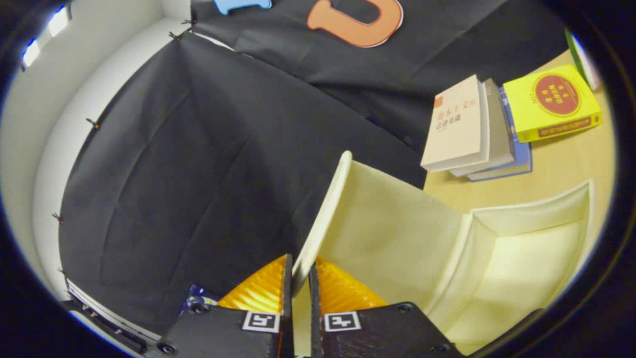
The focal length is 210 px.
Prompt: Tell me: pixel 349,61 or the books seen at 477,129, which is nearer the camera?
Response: Pretty sure it's the books seen at 477,129.

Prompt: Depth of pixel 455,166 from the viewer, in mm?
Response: Estimated at 401 millimeters.

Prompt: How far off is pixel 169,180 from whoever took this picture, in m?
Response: I'd say 0.77 meters.

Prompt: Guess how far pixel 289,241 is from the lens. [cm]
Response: 83 centimeters, roughly.

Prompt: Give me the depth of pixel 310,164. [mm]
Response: I'd say 857 millimeters.

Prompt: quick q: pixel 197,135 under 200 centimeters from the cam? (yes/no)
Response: Yes.

